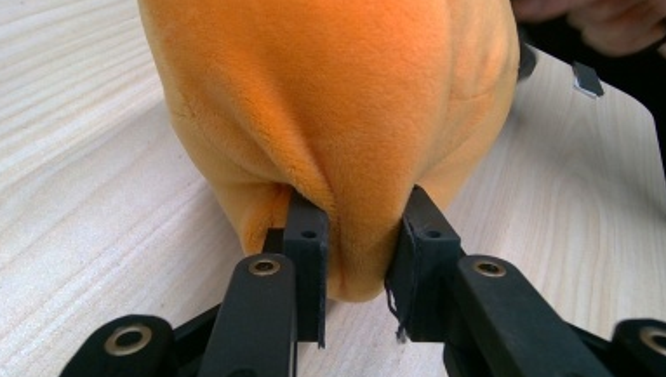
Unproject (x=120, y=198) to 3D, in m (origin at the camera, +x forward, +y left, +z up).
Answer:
(0.146, 0.084, -0.004)

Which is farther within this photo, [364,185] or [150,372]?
[364,185]

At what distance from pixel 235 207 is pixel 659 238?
250 mm

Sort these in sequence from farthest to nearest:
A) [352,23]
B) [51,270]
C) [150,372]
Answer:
[51,270] → [352,23] → [150,372]

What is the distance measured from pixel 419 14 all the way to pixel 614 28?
180 millimetres

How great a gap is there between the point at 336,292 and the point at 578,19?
8.39 inches

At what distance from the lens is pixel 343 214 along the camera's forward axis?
8.6cm

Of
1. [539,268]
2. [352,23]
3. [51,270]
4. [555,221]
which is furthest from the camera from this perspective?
[555,221]

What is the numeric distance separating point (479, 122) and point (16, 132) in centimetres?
17.7

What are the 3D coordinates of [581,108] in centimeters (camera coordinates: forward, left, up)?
(30.4, -19.7, 6.3)

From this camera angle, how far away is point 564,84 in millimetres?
325

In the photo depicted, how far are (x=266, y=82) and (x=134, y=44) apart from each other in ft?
0.572

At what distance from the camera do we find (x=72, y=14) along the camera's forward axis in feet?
0.682

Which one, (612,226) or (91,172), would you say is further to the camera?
(612,226)

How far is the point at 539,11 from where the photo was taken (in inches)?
7.46

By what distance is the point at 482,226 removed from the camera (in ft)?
0.627

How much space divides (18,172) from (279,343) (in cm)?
14.6

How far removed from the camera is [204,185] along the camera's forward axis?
161 mm

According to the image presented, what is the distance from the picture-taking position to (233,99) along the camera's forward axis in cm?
7.7

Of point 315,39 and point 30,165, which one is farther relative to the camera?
point 30,165

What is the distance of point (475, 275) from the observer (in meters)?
0.068

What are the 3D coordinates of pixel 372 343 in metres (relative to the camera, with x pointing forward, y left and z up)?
(0.138, -0.015, -0.057)

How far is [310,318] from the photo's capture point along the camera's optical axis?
0.080m
